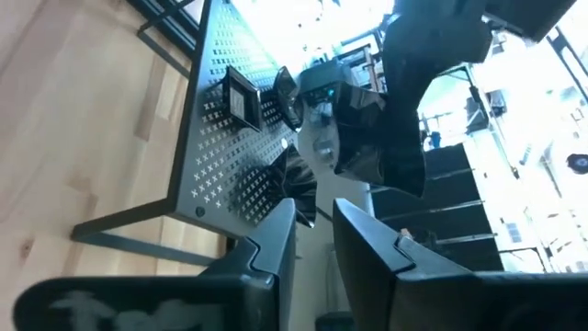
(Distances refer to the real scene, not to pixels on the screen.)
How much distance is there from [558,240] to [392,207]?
2004 mm

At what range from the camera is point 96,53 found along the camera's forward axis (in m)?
0.378

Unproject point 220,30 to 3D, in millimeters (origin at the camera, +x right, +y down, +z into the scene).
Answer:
(-89, -165, 371)

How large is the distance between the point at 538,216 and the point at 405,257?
439.0 cm

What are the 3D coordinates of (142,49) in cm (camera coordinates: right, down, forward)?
(-22.7, -17.3, 45.0)

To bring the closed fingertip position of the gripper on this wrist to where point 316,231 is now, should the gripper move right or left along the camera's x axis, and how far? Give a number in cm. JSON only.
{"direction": "right", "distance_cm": 22.9}

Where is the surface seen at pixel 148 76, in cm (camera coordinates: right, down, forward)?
(-21.6, -13.0, 44.6)

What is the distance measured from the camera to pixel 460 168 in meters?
3.953

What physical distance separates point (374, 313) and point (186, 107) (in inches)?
10.61

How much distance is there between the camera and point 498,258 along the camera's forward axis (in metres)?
3.493

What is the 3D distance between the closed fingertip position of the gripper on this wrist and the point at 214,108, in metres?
0.242

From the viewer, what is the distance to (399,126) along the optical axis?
0.864ft

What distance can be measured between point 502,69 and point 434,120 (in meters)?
0.939

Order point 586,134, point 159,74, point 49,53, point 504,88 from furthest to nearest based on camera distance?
point 504,88
point 586,134
point 159,74
point 49,53

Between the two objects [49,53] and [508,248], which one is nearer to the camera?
[49,53]

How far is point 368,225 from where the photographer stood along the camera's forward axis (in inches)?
3.16

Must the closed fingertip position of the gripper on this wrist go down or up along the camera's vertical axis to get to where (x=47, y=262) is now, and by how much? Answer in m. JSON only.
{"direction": "down", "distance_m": 0.075}

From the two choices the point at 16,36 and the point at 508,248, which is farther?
the point at 508,248

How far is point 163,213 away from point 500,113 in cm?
415.6

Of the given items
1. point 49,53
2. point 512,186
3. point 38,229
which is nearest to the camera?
point 38,229

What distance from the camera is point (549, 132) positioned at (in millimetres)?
3200

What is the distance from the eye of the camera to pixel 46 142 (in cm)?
30.3

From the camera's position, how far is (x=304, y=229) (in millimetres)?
2757

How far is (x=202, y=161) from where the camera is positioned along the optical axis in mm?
282

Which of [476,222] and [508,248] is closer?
[508,248]

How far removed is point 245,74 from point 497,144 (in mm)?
4234

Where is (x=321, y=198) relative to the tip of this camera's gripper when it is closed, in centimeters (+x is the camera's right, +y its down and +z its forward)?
(30.6, 36.6, 320.4)
